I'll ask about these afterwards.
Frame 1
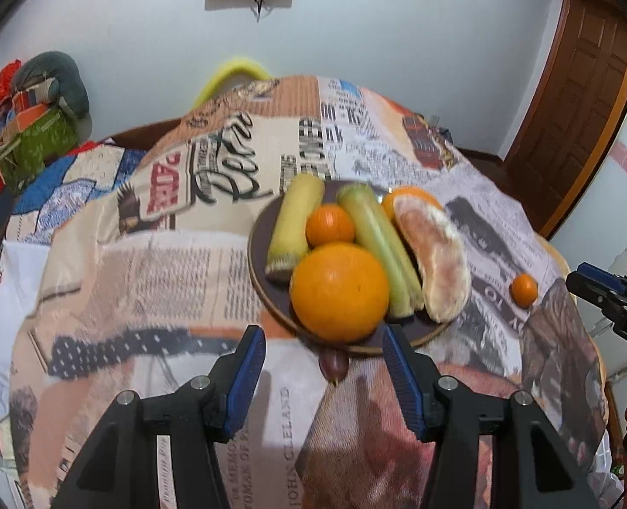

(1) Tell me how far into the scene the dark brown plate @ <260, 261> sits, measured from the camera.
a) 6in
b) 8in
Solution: b)
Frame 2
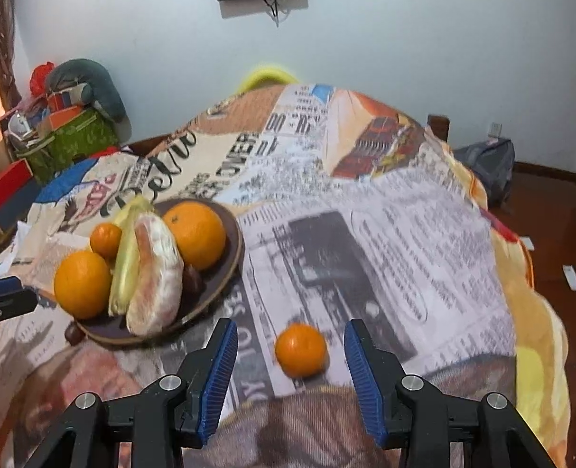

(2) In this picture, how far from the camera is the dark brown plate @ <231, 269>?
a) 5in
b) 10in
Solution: b)
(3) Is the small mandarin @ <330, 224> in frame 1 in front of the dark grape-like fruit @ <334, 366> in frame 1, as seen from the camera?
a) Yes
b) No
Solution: b)
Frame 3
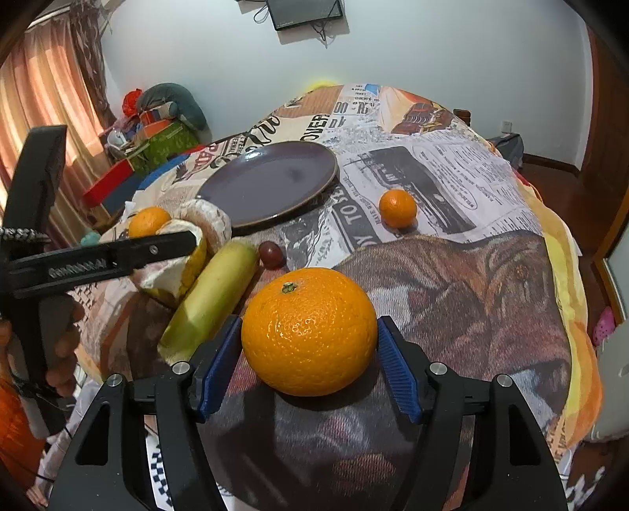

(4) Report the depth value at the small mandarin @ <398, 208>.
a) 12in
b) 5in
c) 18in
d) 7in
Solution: d)
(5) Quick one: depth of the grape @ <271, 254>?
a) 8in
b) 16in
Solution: a)
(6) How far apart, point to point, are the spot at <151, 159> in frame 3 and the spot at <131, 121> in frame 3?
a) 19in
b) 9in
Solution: a)
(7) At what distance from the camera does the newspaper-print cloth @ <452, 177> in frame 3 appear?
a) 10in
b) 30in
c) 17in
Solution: a)
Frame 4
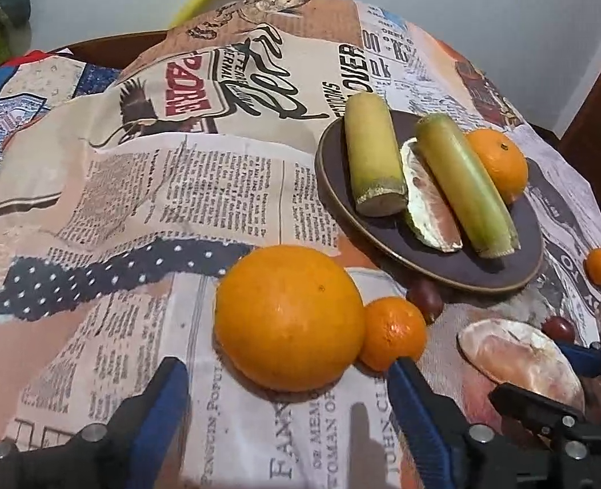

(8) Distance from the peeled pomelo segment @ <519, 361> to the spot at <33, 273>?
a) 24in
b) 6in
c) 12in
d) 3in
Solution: c)
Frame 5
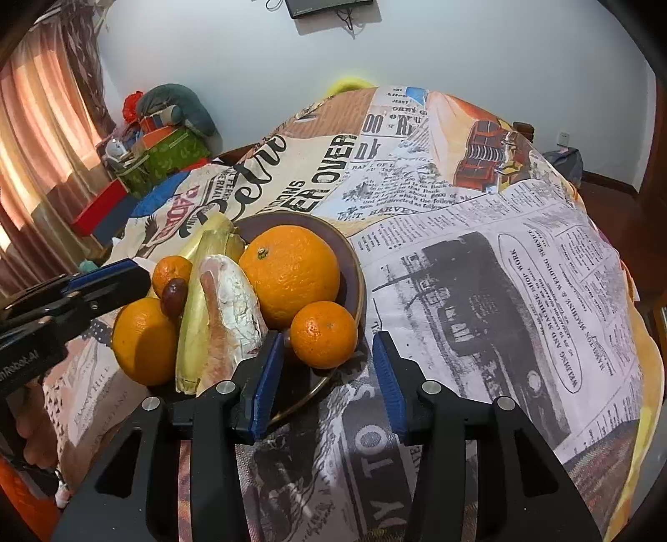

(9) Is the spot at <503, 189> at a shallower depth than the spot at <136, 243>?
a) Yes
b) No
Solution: a)
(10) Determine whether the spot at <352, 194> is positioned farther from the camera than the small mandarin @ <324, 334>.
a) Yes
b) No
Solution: a)
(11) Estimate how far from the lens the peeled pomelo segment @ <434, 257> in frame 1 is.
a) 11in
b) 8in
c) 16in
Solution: b)
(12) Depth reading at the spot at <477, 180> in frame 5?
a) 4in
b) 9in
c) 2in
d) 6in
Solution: b)
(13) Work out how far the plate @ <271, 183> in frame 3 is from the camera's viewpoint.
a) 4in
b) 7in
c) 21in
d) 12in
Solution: d)
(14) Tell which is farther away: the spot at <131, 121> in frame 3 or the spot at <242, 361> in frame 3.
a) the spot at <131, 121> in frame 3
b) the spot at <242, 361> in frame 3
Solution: a)
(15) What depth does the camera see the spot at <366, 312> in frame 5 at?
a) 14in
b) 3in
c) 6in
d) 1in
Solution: c)
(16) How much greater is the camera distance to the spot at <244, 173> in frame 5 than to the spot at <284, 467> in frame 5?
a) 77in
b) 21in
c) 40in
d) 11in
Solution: d)
